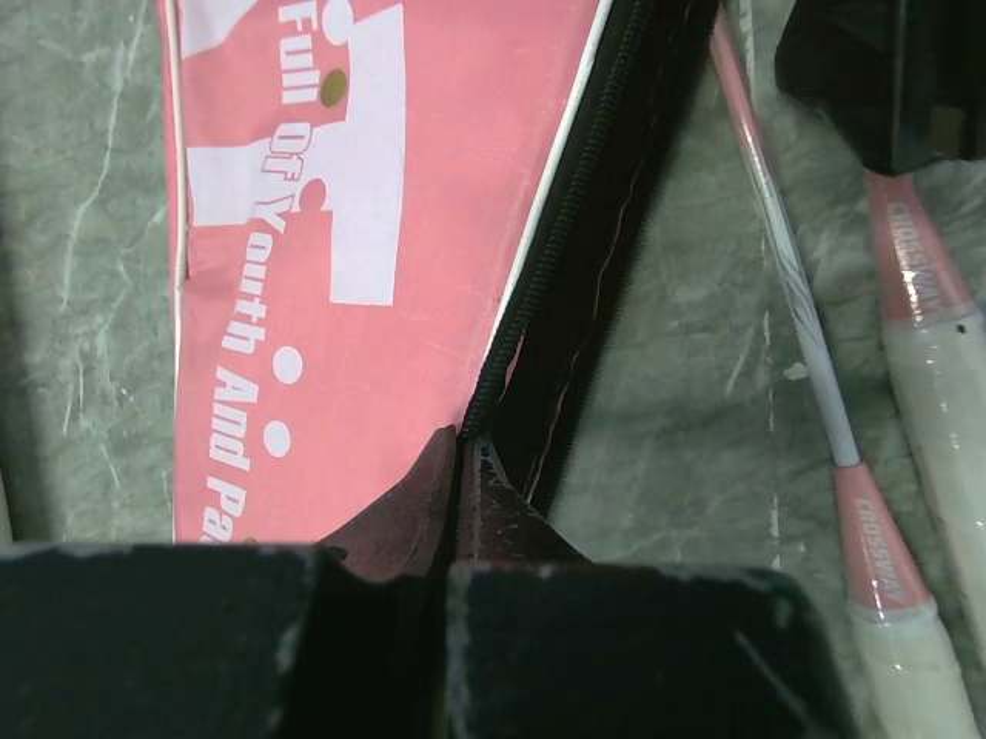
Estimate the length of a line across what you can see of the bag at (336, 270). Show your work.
Real size ~ 16.7 cm
Endpoints: (173, 270), (623, 270)
Apparent size = 623 - 173 = 450 px
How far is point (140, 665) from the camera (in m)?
0.030
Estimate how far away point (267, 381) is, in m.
0.196
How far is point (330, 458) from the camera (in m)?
0.186
